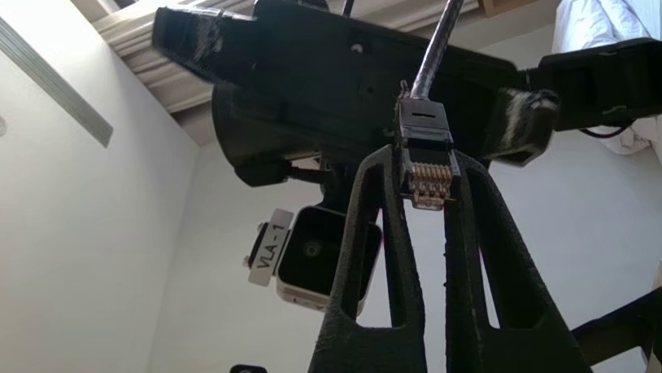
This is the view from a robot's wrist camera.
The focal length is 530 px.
Comparing the surface at (331, 208) and the surface at (100, 6), the smaller distance from the camera belongs to the surface at (331, 208).
The camera sees the surface at (151, 295) at a depth of 2.41 m.
The camera sees the surface at (11, 130) at a depth of 2.00 m.
The camera sees the surface at (68, 276) at a depth of 2.04 m.
